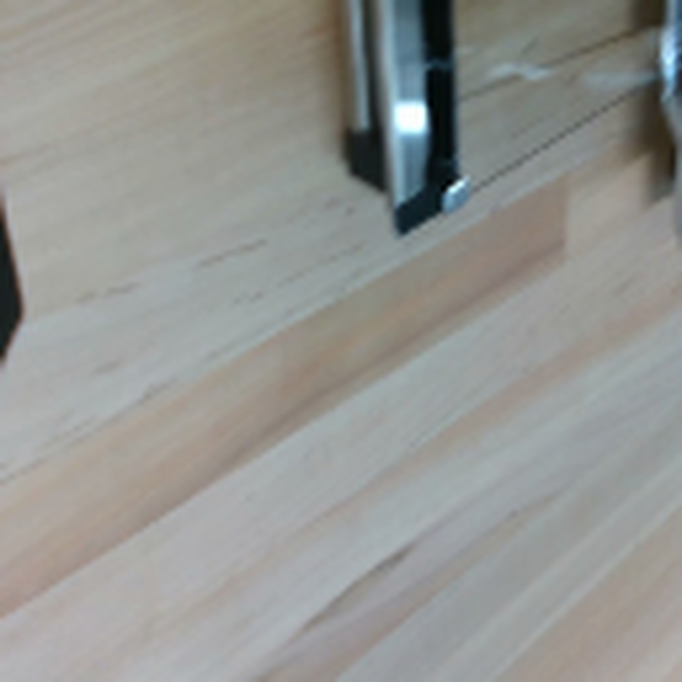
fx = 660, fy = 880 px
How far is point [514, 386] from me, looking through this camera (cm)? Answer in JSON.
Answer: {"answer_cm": 33.2}
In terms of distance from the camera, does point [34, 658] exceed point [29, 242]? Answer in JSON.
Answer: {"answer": true}
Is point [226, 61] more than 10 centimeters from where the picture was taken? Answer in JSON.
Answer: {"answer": true}
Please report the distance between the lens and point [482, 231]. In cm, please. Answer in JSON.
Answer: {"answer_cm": 29.4}
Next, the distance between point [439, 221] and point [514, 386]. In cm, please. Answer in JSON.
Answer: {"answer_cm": 8.8}
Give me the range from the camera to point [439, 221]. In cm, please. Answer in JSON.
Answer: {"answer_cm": 28.2}
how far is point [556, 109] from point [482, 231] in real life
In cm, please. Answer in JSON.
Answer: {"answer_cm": 5.3}
